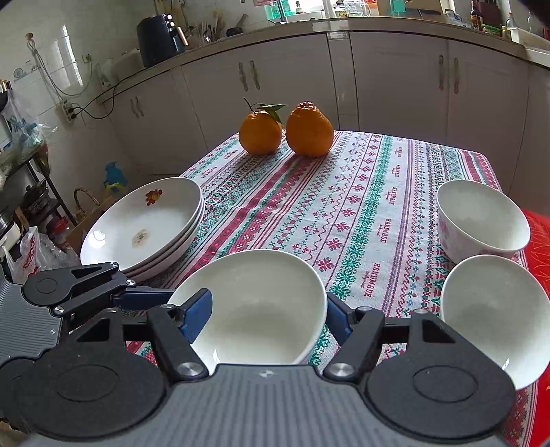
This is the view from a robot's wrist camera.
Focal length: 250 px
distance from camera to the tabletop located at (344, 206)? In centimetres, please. 30.4
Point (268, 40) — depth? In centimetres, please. 81.9
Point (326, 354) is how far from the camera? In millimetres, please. 176
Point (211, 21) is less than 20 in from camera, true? no
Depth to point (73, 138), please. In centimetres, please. 128.2
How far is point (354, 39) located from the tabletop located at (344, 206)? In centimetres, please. 82.6
